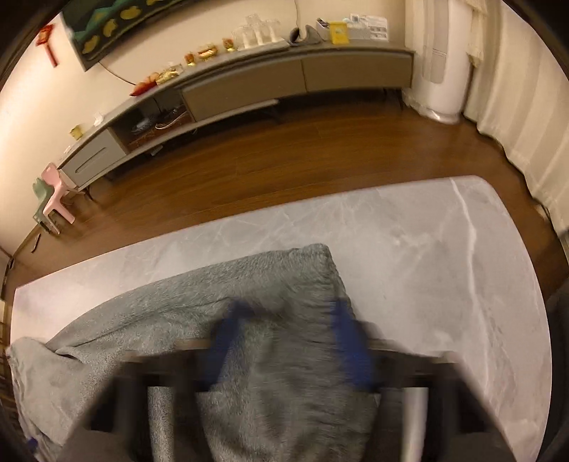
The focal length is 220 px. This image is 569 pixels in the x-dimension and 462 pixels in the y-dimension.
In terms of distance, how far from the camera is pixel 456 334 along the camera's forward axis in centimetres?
10.5

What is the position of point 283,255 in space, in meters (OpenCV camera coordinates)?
(-0.003, 0.008, 0.155)

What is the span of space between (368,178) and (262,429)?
795 millimetres

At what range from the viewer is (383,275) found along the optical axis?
136 mm

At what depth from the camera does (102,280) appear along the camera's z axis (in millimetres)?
174

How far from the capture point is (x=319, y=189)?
0.748 metres

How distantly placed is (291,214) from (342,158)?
74.4 centimetres

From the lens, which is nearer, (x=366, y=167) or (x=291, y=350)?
(x=291, y=350)

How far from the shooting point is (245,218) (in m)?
0.176

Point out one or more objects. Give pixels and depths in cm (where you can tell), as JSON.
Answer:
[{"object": "wooden floor", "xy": [320, 149], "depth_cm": 85.2}, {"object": "white appliance", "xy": [441, 71]}, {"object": "long low cabinet", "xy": [285, 78], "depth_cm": 77.3}]

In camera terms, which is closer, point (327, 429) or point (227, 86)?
point (327, 429)

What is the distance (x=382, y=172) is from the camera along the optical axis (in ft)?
2.431

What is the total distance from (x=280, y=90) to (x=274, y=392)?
1.076 m

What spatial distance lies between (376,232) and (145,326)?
0.646 ft

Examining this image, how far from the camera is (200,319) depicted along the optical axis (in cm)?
14.0

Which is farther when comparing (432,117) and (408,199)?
(432,117)

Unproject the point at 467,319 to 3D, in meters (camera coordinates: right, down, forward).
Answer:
(0.127, 0.053, 0.108)

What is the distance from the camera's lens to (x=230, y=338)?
0.085m
